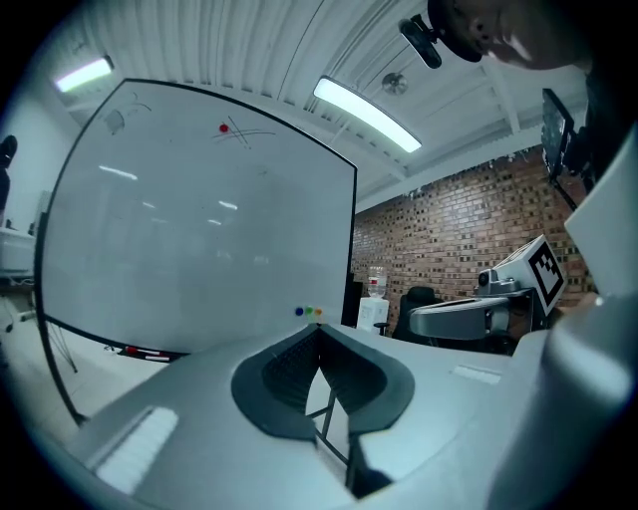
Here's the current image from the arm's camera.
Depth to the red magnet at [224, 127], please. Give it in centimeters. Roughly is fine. Around 37 centimeters
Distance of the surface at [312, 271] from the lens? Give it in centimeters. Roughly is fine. Around 57 centimeters
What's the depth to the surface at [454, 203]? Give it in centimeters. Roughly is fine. Around 140 centimeters
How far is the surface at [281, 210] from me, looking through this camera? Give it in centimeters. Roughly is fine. Around 50 centimeters
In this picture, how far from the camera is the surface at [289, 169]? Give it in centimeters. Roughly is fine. Around 52 centimeters
